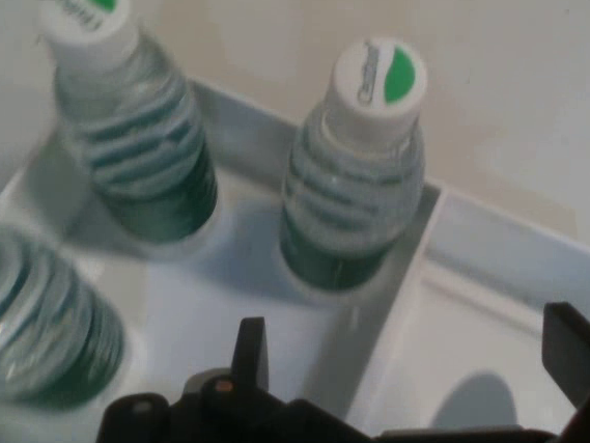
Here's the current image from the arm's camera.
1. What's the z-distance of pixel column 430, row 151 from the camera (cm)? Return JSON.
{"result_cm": 42}
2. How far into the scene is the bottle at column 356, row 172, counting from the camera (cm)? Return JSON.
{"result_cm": 24}
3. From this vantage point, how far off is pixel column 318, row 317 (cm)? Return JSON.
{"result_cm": 37}
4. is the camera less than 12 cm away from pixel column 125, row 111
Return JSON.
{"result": false}
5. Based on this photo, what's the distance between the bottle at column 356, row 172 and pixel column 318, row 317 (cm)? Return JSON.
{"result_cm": 15}
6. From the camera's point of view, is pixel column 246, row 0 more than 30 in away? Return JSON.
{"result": false}
